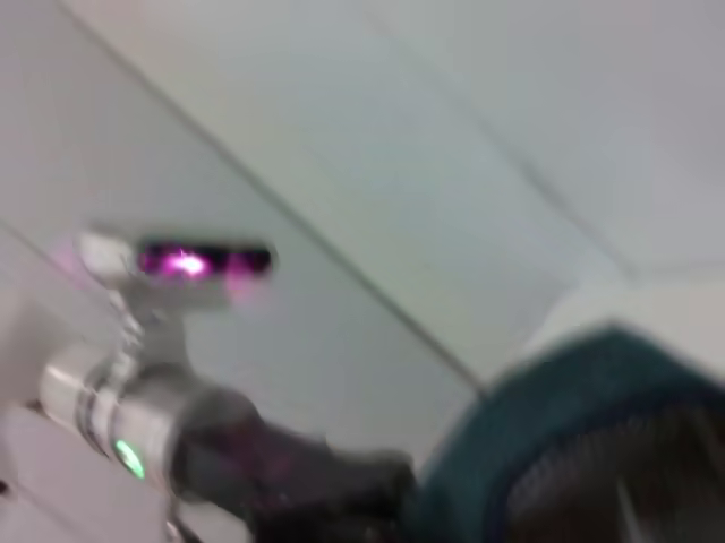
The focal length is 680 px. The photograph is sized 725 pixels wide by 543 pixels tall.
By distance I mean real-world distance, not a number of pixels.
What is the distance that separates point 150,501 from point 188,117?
0.709 m

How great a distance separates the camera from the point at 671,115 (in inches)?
17.10

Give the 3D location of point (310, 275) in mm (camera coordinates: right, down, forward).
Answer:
(-111, 3, 1289)

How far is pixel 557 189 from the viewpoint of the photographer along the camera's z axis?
1.931 feet

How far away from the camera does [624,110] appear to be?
457mm

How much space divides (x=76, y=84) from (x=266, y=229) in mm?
415

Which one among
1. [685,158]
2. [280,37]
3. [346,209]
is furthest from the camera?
[346,209]

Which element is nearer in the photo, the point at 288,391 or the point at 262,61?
the point at 262,61

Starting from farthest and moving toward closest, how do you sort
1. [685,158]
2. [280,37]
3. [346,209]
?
1. [346,209]
2. [280,37]
3. [685,158]

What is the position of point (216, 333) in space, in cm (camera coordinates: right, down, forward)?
(-28.5, 11.1, 127.7)

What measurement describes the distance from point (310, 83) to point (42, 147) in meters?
0.687

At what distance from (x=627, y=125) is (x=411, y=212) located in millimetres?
398

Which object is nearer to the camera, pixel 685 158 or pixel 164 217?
pixel 685 158

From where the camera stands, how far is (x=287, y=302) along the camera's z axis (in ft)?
4.234

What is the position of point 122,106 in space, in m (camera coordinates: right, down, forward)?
(-0.440, -0.298, 1.233)

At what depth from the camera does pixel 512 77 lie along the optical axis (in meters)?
0.510

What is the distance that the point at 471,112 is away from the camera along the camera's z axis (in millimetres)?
584

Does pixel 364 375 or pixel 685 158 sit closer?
pixel 685 158

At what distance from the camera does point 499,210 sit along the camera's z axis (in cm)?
69.1

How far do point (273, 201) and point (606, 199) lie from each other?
808 millimetres

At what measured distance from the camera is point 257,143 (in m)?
1.050

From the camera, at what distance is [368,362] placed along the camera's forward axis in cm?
132.3

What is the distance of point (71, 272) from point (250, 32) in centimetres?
67.4
